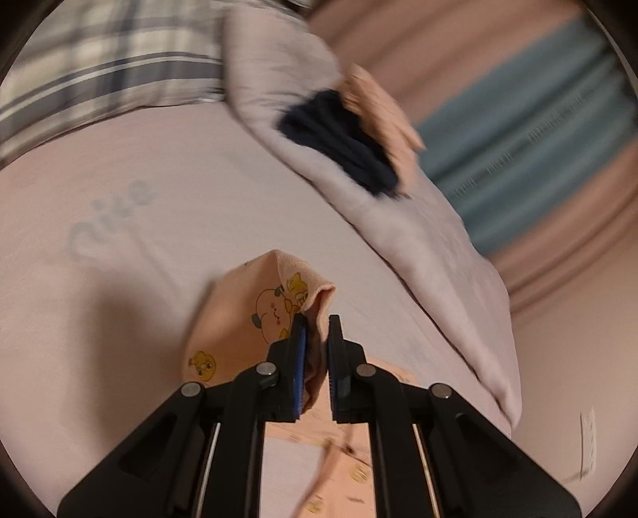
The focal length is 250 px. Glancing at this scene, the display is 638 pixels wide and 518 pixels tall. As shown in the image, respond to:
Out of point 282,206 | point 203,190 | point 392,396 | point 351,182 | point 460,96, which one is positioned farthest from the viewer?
point 460,96

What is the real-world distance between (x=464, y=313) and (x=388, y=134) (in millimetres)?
453

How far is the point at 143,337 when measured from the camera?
17.8 centimetres

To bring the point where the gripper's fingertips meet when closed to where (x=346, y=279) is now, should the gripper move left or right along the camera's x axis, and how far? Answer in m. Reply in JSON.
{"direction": "right", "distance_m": 0.045}

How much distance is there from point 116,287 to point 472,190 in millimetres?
1338

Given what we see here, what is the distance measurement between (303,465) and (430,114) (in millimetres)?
1254

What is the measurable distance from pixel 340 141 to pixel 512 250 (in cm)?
128.2

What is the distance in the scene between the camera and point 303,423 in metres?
0.24

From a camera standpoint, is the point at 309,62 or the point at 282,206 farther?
the point at 309,62

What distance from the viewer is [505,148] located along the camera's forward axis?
2.746 ft

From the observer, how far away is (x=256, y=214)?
349mm

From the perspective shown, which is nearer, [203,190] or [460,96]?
[203,190]

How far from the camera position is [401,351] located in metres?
0.42

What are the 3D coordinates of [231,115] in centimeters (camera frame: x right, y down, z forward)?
(-18.0, -30.5, 41.6)

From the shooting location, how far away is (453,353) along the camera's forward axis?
56.7cm

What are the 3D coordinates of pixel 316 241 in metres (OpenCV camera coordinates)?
(-0.006, -0.038, 0.410)

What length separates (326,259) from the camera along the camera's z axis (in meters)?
0.41

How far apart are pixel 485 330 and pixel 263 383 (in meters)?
0.82

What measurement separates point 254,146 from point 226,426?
0.46 meters

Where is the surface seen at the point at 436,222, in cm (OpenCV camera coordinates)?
(40.7, -14.8, 79.0)

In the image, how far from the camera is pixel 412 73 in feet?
2.62

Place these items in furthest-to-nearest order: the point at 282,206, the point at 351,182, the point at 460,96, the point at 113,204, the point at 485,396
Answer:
the point at 460,96 > the point at 485,396 > the point at 351,182 > the point at 282,206 > the point at 113,204

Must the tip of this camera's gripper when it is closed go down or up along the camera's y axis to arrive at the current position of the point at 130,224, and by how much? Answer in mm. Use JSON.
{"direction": "up", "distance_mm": 79}

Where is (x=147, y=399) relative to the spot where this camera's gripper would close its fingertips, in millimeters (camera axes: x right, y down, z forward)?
(-150, 83, 21)

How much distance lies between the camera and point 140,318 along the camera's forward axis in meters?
0.18

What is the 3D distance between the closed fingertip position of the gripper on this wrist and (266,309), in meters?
0.04
